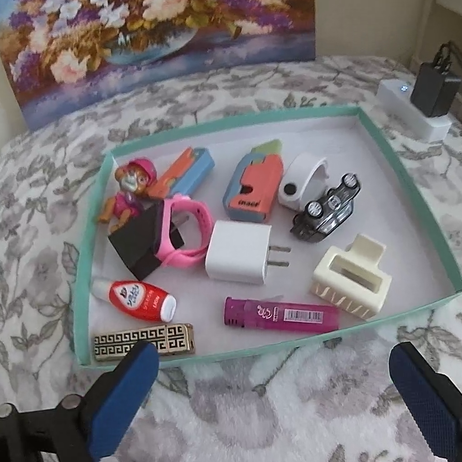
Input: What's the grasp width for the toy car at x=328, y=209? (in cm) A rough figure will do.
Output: ~3 cm.
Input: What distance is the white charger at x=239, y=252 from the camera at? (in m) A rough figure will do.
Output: ~0.19 m.
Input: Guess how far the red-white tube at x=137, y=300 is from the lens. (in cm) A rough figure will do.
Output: ~19 cm.
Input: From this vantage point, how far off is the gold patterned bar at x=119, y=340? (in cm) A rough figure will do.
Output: ~18 cm.
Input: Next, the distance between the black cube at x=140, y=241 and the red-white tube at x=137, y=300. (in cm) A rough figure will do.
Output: ~5 cm.
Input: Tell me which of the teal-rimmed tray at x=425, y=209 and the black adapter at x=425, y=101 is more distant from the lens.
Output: The black adapter.
